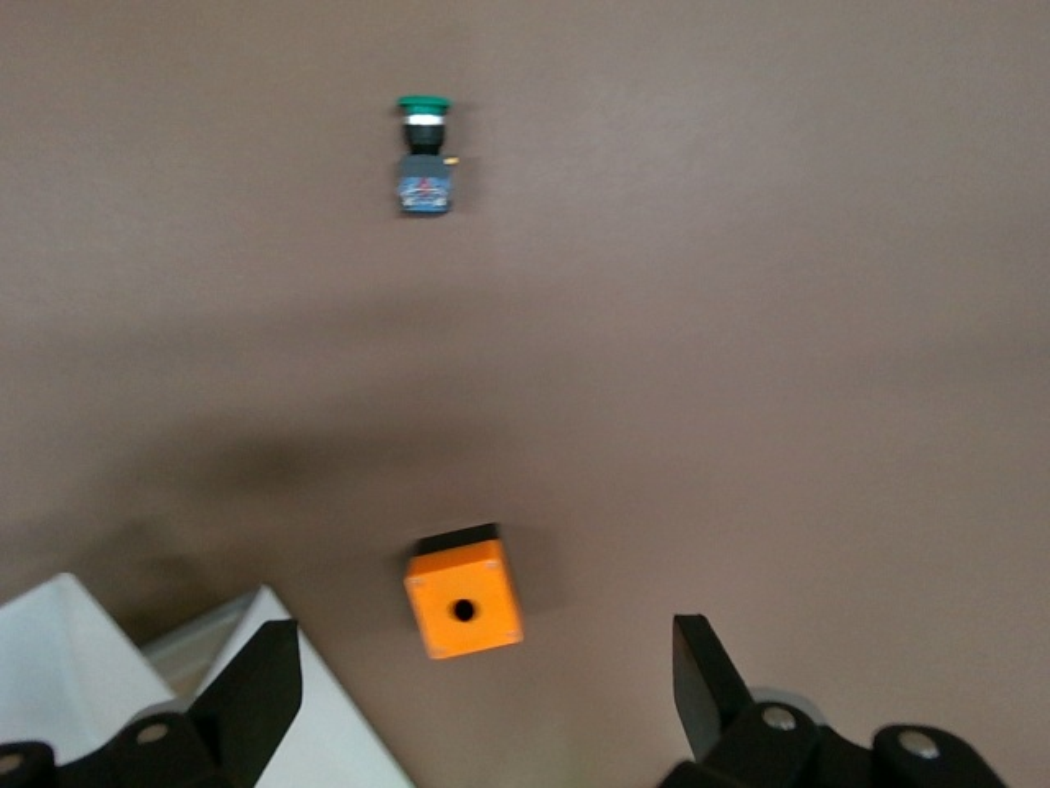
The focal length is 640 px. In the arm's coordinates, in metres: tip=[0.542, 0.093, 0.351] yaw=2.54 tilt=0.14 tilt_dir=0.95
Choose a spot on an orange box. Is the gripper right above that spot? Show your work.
Orange box: pixel (456, 578)
Spot straight below the gripper: (511, 358)
Gap right in the picture ≈ -0.044 m
Gap up in the picture ≈ -0.164 m
Picture right, in the arm's axes = (cos(yaw), sin(yaw)) = (cos(2.54), sin(2.54)) = (-0.824, 0.566)
Picture up, in the arm's axes = (-sin(yaw), cos(yaw)) = (-0.566, -0.824)
Move = gap right × picture right + gap up × picture up = -0.044 × (-0.824, 0.566) + (-0.164) × (-0.566, -0.824) = (0.129, 0.110) m
New position = tip + move = (0.542, 0.093) + (0.129, 0.110) = (0.671, 0.203) m
Length of the move = √(0.129² + 0.110²) = 0.170 m
Lined up (within 0.02 m)? 0.170 ≥ 0.02, so no
